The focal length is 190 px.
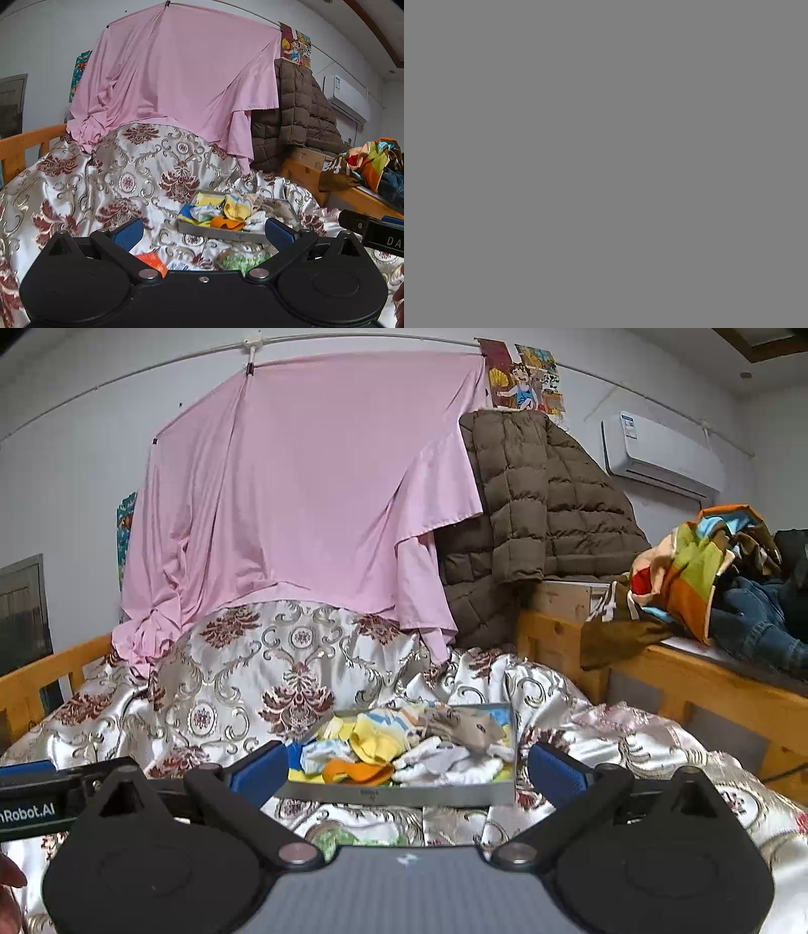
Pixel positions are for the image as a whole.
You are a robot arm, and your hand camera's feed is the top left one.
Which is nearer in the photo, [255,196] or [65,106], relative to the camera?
[255,196]

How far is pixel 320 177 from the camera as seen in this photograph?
651 mm

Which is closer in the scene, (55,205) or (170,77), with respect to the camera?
(55,205)

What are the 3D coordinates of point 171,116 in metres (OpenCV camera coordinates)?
(-0.197, -0.343, 1.072)

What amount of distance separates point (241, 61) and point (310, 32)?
973 millimetres

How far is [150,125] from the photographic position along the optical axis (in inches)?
33.67

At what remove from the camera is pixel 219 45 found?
1058 mm

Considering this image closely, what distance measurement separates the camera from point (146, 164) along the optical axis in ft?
2.250

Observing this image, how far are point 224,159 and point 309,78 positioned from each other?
0.670 m

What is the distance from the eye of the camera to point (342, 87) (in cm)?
125.8

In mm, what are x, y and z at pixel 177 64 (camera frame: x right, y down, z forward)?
(-173, -692, 1038)

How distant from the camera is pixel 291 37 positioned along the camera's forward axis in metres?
1.164

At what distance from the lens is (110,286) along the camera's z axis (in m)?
0.048

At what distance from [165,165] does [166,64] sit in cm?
71.9

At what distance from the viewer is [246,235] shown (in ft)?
1.521

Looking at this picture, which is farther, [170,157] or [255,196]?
[170,157]

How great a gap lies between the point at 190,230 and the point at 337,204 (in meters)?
0.536
